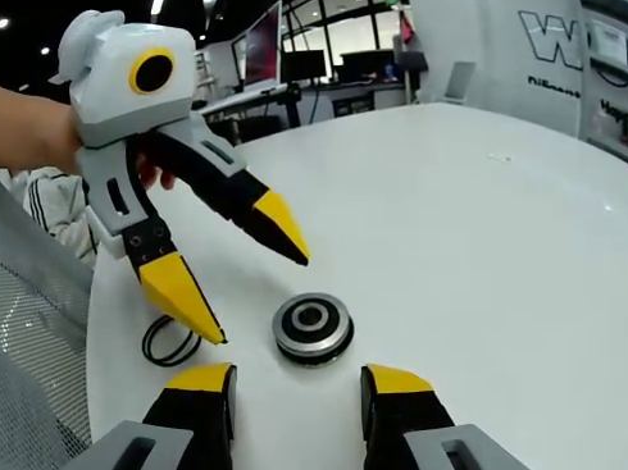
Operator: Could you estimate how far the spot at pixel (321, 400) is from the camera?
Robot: 11.8 cm
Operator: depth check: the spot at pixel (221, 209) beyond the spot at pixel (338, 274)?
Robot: no
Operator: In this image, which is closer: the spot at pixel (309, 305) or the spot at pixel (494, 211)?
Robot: the spot at pixel (309, 305)
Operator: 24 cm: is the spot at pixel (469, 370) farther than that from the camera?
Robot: no
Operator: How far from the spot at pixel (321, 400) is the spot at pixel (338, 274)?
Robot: 9.3 cm
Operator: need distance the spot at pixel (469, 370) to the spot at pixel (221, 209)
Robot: 17.4 cm
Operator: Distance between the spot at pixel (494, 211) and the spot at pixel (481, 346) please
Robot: 16.0 cm
